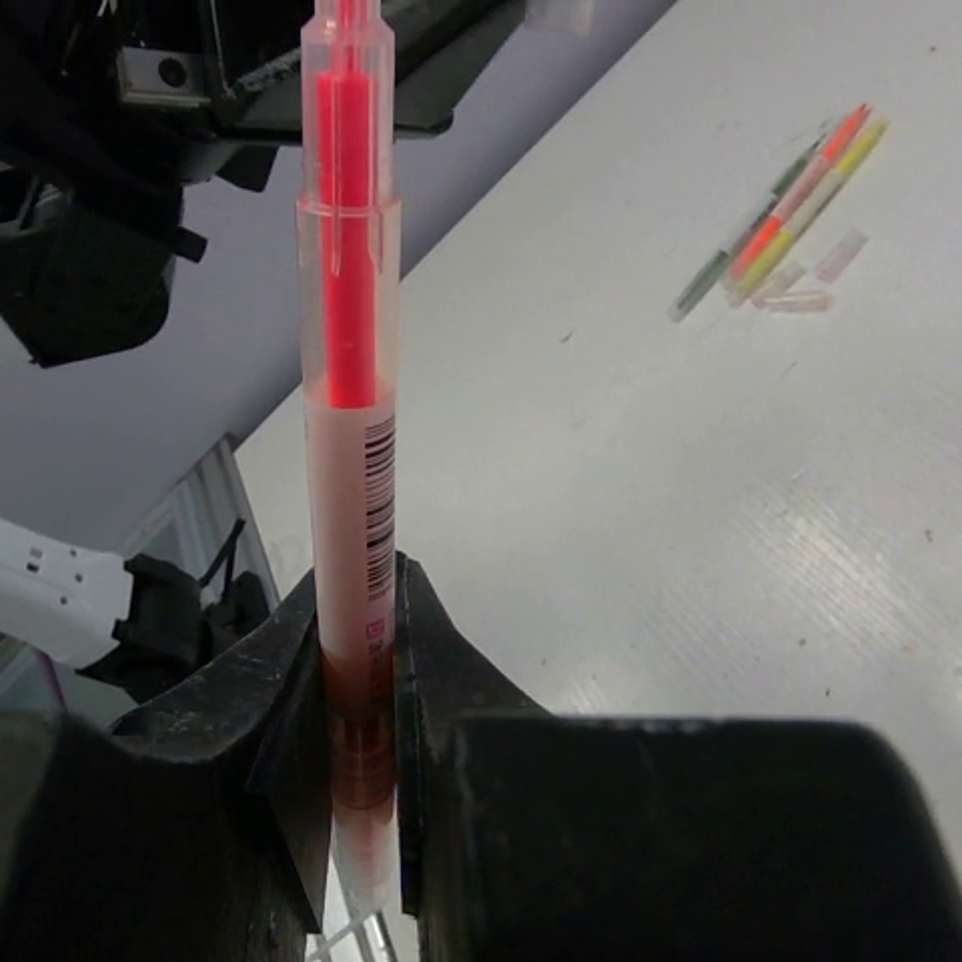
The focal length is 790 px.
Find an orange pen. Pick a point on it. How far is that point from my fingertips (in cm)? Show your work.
Where the fingertips would meet: at (368, 575), depth ≈ 14.9 cm
Orange pen: at (850, 125), depth ≈ 50.1 cm
Ahead = object depth − fingertip depth = 50.1 − 14.9 = 35.2 cm
Right of the fingertips ≈ 29.8 cm
Down from the fingertips ≈ -24.5 cm
Total distance = √(ahead² + right² + down²) = √(35.2² + 29.8² + (-24.5)²) = 52.2 cm
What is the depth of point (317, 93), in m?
0.067
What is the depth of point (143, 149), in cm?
26.0
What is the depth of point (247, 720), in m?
0.073
